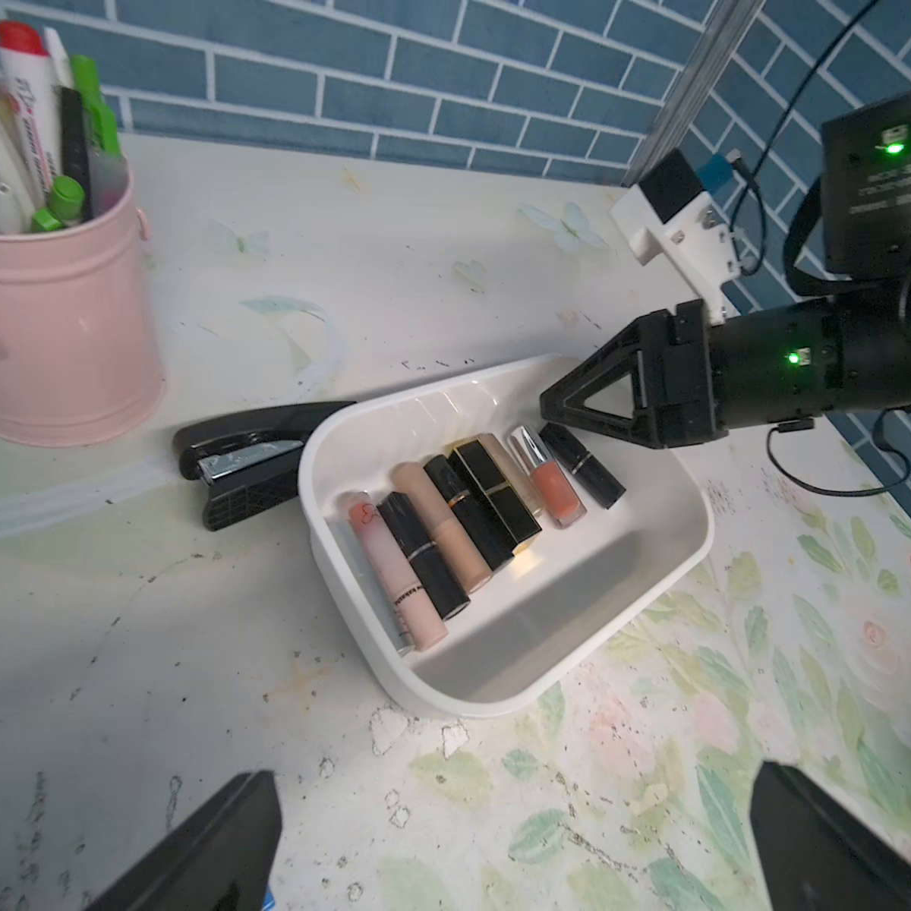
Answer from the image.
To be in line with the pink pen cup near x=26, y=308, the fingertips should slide 18.9 cm left.
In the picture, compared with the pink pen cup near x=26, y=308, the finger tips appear lower.
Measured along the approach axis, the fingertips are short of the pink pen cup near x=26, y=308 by 14.4 cm.
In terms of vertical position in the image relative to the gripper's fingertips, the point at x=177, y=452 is further up.
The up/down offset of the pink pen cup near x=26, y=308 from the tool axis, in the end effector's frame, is 5.7 cm up.
